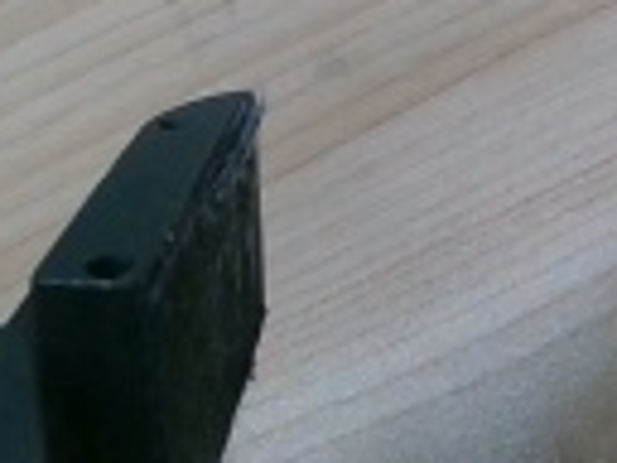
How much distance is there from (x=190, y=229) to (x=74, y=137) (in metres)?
0.11

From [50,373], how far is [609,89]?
0.12 metres

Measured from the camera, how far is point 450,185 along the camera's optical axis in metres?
0.17

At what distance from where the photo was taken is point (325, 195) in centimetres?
17.1

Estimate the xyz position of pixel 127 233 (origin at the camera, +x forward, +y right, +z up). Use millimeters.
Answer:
(81, -13, 0)

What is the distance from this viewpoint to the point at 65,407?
77mm

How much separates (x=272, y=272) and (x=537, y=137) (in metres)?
0.05

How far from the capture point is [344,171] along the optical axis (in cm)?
17.3

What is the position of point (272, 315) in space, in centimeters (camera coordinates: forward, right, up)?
(16.3, -0.5, -1.2)

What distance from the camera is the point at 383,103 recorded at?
0.18m

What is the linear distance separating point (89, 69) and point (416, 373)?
85 mm

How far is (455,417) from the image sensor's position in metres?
0.15

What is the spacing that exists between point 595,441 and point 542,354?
14mm

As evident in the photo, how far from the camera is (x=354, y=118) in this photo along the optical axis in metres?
0.18

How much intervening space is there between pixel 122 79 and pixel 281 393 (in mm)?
68

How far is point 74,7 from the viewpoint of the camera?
20.2 cm

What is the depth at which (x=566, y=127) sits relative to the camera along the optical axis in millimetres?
167

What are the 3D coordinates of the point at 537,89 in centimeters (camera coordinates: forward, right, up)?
(17.2, 3.9, 2.4)
